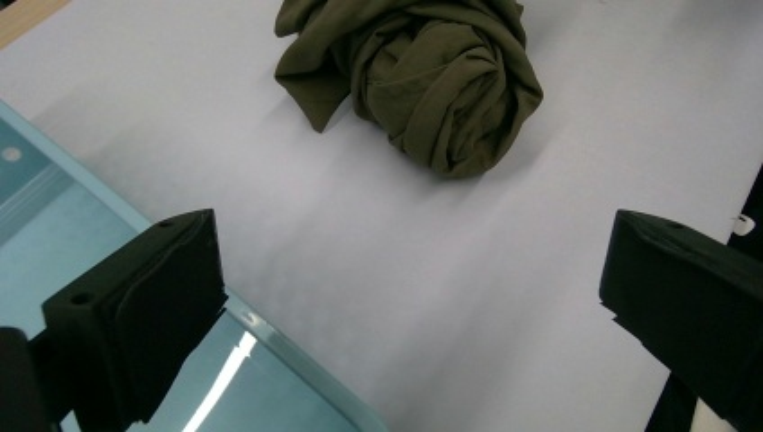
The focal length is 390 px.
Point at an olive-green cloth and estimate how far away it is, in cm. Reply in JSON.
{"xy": [427, 60], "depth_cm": 17.4}
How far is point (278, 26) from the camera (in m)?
0.23
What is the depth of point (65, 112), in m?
0.27
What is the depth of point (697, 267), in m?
0.07
